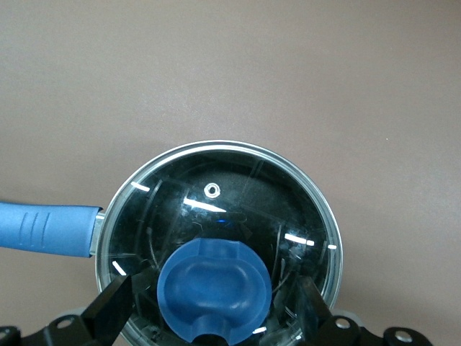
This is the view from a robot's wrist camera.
(1) If a cloth were dragged sideways across the view toward the left, which would be the final one it met, the lid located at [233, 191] or the pot handle?
Solution: the pot handle
(2) Sweeping the gripper from the image's right edge toward its left edge, which object does it meet first, the lid or the pot handle?
Solution: the lid
